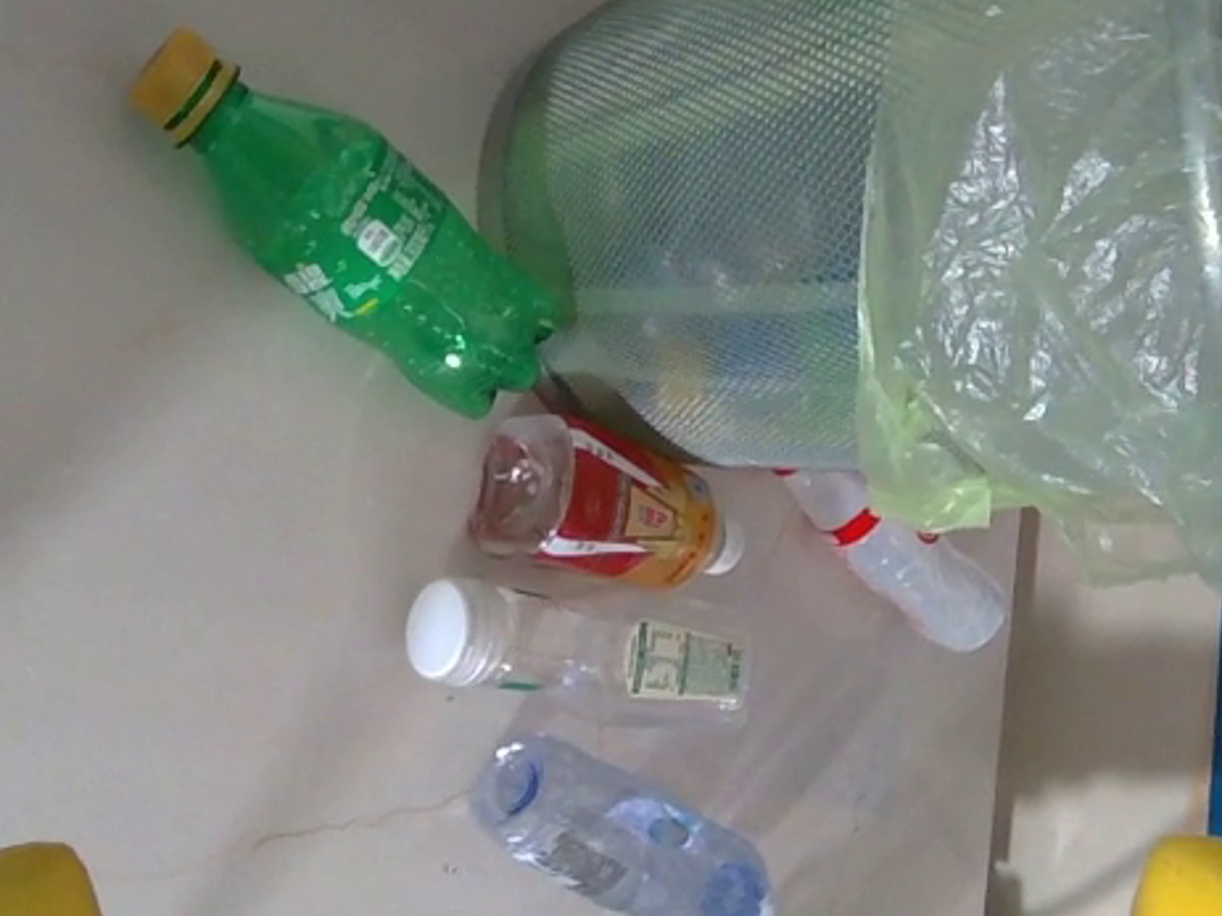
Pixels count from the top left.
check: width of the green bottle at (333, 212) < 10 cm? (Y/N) Y
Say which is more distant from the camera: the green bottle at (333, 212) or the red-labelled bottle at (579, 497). red-labelled bottle
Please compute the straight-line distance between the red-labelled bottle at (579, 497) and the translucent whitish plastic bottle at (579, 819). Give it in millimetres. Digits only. 126
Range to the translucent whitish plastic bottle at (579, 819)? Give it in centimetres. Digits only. 40.5
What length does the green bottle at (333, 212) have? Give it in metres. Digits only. 0.162
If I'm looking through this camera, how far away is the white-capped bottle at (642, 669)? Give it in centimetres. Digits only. 42.0
